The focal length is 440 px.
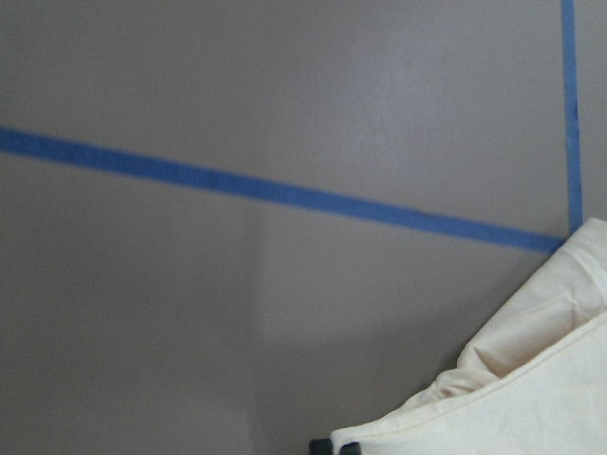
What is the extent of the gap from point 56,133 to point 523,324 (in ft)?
0.79

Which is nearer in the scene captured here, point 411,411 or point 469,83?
point 411,411

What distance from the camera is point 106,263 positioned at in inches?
7.34

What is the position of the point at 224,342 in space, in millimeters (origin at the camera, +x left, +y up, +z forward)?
(35, -49, 192)

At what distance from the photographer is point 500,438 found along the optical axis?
0.685 ft

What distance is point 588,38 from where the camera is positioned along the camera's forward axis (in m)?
0.29

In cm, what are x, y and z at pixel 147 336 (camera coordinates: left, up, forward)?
(6.5, -4.4, 18.5)

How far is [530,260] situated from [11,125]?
0.26m

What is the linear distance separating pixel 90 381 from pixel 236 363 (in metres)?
0.06

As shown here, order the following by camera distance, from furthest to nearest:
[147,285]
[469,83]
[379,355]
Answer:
[469,83] > [379,355] > [147,285]

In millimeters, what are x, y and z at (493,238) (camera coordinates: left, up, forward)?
(-103, -4, 239)

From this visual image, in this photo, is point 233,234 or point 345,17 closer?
point 233,234

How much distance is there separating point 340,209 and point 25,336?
146 millimetres

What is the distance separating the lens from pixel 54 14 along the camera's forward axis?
204 mm

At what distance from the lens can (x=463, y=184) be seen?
241 mm

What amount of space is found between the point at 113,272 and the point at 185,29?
124 mm

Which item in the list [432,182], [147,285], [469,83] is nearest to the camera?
[147,285]

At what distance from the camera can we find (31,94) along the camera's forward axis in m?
0.19

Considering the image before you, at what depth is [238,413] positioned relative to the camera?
188 mm

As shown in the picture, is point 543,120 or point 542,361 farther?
point 543,120

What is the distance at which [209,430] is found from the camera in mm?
183

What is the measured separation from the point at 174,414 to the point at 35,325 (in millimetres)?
66

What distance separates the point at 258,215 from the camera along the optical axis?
20.8 centimetres
